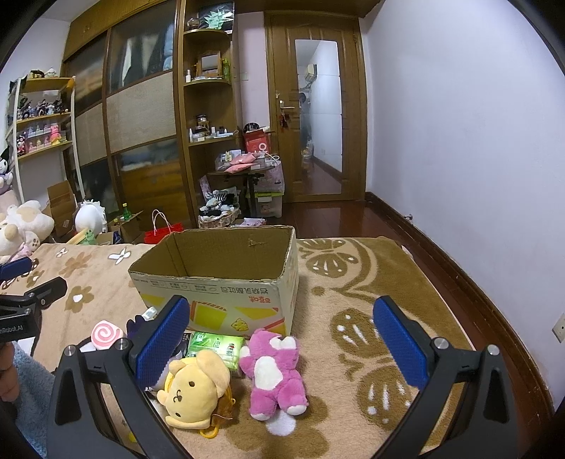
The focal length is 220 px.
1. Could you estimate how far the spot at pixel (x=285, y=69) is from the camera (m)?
1.539 m.
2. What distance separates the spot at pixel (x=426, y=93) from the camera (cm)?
91.6 cm.
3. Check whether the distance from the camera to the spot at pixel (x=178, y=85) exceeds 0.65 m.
Yes.
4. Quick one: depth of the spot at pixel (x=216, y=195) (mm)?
1508 mm.
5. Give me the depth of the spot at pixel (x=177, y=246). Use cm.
40.3 cm.
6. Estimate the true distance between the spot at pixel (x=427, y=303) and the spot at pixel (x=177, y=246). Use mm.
497 mm.
